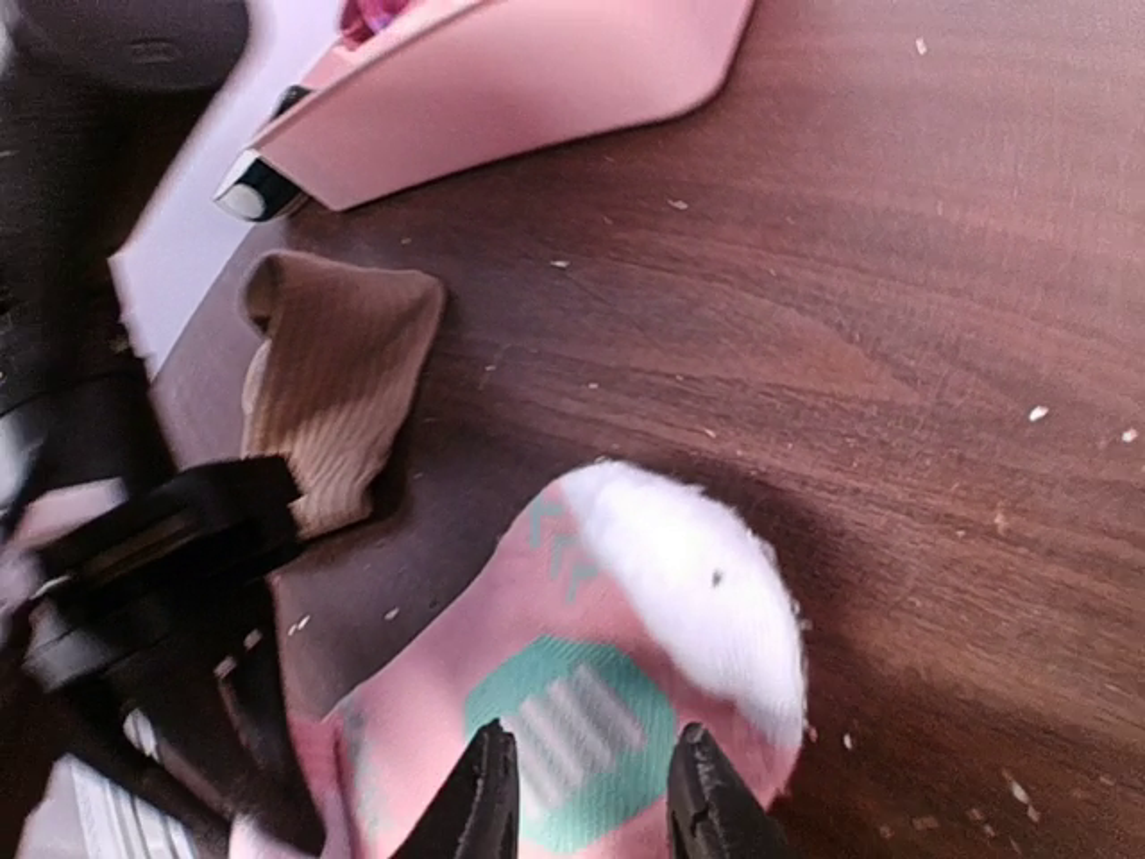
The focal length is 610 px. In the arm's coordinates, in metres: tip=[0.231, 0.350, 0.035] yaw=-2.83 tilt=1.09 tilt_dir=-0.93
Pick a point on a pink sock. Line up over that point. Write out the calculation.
Pink sock: at (627, 616)
Where the gripper would land: (647, 753)
Offset right in the picture ≈ -0.002 m
Offset up in the picture ≈ 0.028 m
Picture right, in the arm's axes = (cos(yaw), sin(yaw)) = (cos(-2.83), sin(-2.83)) = (-0.952, -0.307)
Picture up, in the arm's axes = (-sin(yaw), cos(yaw)) = (0.307, -0.952)
Move = offset right × picture right + offset up × picture up = -0.002 × (-0.952, -0.307) + 0.028 × (0.307, -0.952) = (0.010, -0.026) m
Goal = tip + move = (0.231, 0.350) + (0.010, -0.026) = (0.241, 0.324) m
Length of the move = √(0.010² + (-0.026)²) = 0.028 m
Lined up already (within 0.02 m)? 0.028 ≥ 0.02, so no
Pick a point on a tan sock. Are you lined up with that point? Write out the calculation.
Tan sock: at (331, 376)
Where the gripper would land: (647, 753)
Offset right in the picture ≈ -0.115 m
Offset up in the picture ≈ 0.130 m
Picture right, in the arm's axes = (cos(yaw), sin(yaw)) = (cos(-2.83), sin(-2.83)) = (-0.952, -0.307)
Picture up, in the arm's axes = (-sin(yaw), cos(yaw)) = (0.307, -0.952)
Move = offset right × picture right + offset up × picture up = -0.115 × (-0.952, -0.307) + 0.130 × (0.307, -0.952) = (0.149, -0.088) m
Goal = tip + move = (0.231, 0.350) + (0.149, -0.088) = (0.380, 0.262) m
Length of the move = √(0.149² + (-0.088)²) = 0.173 m
Lined up (within 0.02 m)? 0.173 ≥ 0.02, so no
